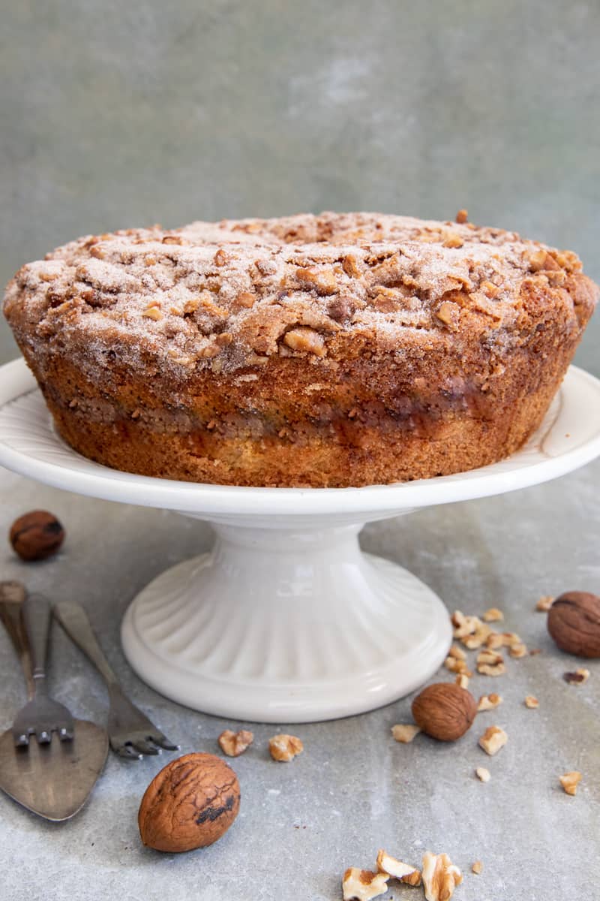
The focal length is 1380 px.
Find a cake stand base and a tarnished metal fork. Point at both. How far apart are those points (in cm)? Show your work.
Cake stand base: pixel (286, 627), depth ≈ 57.4 cm
Tarnished metal fork: pixel (121, 709), depth ≈ 53.2 cm
Offset across the image ≈ 6.9 cm
Depth offset = 57.4 - 53.2 = 4.2 cm
Distance = √(offset across the image² + depth offset²) = √(6.9² + 4.2²) = 8.1 cm
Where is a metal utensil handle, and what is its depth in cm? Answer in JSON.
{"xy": [37, 632], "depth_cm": 57.9}
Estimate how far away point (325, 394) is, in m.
0.489
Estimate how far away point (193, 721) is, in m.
0.542
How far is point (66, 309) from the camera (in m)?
0.506
